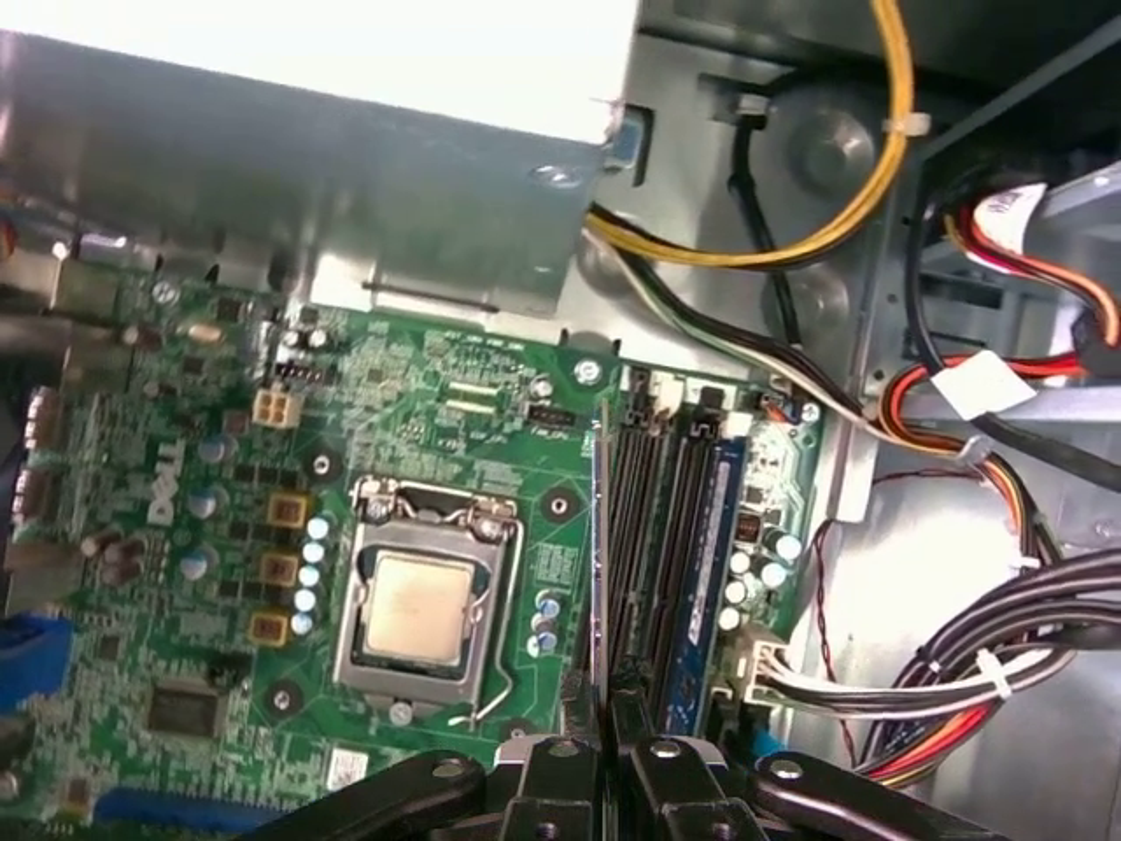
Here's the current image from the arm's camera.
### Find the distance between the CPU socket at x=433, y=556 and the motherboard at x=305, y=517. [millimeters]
40 millimeters.

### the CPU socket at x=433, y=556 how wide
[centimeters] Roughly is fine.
5 centimeters.

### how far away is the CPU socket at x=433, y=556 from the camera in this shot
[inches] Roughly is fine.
8 inches.

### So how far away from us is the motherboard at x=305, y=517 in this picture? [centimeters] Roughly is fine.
21 centimeters.

